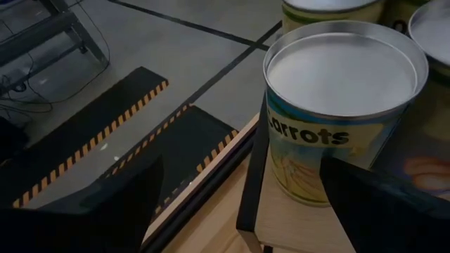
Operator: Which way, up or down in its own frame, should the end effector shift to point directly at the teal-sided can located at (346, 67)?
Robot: Up.
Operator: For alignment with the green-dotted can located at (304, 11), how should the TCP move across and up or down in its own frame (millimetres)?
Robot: Right 38 millimetres; up 76 millimetres.
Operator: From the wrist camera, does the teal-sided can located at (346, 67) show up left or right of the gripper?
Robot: Right.
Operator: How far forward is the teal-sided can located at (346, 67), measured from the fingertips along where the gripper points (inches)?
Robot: Around 0.4 inches.
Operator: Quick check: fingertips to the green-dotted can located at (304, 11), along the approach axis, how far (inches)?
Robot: Around 2.4 inches.
